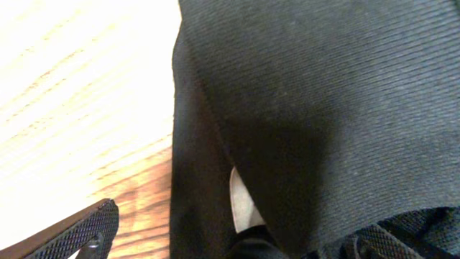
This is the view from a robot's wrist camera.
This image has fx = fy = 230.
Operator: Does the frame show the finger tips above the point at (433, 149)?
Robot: No
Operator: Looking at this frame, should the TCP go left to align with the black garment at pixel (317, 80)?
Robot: No
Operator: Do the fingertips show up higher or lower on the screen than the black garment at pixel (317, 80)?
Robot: Lower
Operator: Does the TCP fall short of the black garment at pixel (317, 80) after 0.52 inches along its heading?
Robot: Yes
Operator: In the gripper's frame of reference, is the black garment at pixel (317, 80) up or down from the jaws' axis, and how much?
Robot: 1.9 inches up
